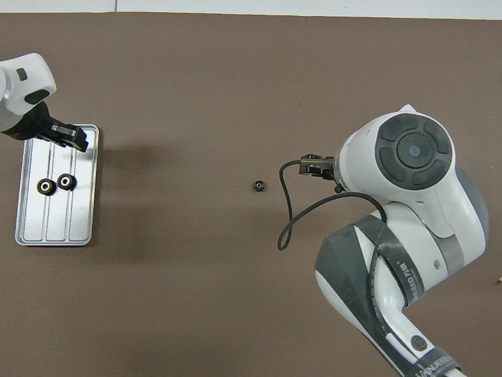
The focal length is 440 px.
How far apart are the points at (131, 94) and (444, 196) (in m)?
0.71
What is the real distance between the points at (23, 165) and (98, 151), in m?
0.15
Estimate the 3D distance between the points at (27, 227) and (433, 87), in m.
0.86
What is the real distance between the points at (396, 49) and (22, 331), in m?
0.93
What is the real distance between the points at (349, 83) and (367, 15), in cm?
15.9
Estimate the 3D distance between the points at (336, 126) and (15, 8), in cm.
72.6
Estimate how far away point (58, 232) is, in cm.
85.1
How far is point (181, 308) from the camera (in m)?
0.85
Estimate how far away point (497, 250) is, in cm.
86.2
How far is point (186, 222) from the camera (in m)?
0.86
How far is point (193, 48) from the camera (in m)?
0.92
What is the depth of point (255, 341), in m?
0.84
